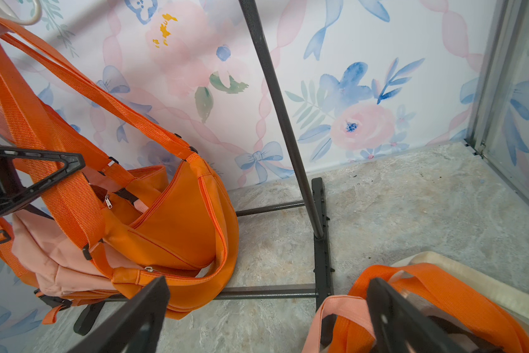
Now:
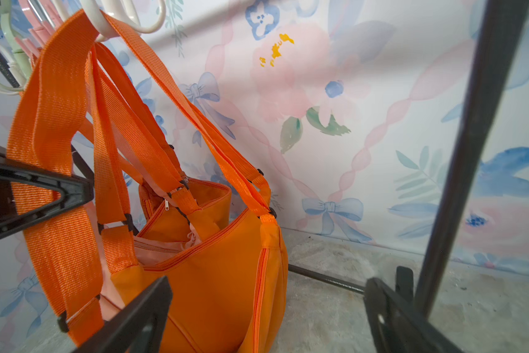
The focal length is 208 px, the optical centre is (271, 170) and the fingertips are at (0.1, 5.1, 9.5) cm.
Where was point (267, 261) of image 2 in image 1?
[205, 184]
